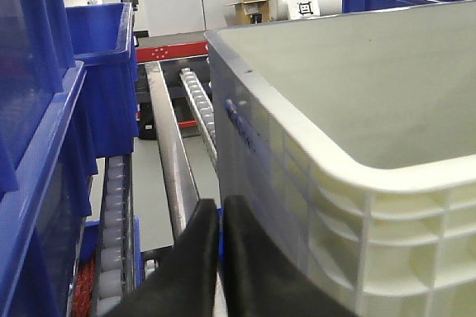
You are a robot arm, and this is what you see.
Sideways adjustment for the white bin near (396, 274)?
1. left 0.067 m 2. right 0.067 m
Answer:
2
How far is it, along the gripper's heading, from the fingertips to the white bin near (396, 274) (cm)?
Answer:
2.2 cm
